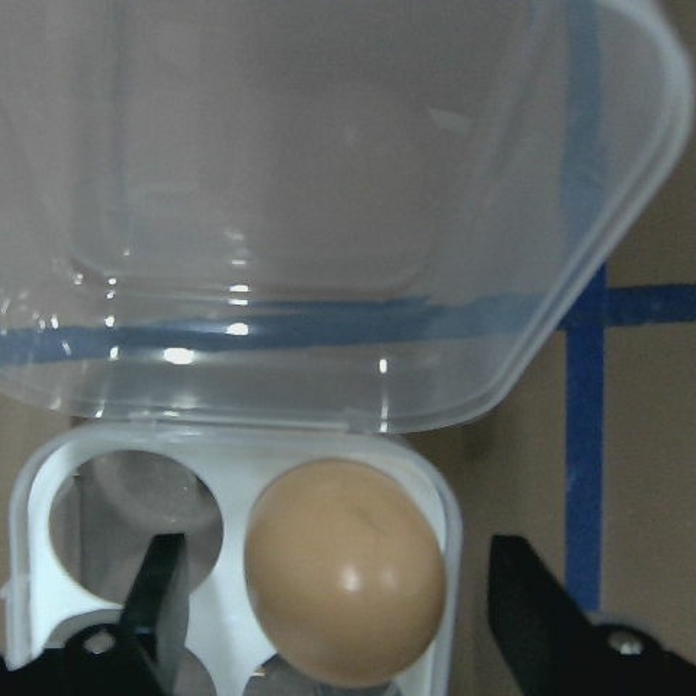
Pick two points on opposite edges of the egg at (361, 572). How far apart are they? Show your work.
Actual span ~ 4.1 cm
Endpoints: (245, 572), (445, 572)
Apparent span = 445 - 245 = 200 px
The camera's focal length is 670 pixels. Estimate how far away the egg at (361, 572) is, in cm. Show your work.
Depth = focal length * actual span / apparent span = 670 * 4.1 / 200 = 13.7 cm
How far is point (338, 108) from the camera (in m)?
0.167
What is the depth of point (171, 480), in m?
0.182
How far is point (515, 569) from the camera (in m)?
0.130
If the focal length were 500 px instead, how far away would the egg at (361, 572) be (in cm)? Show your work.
Depth = focal length * actual span / apparent span = 500 * 4.1 / 200 = 10.2 cm
